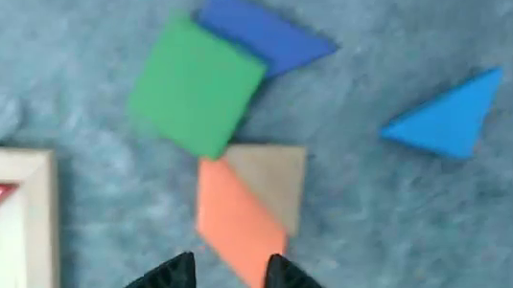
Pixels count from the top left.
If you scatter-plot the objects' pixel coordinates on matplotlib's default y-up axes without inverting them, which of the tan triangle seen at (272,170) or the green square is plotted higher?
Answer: the tan triangle
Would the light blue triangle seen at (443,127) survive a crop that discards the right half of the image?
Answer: no
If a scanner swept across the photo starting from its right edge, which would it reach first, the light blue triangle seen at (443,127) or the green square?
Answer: the light blue triangle
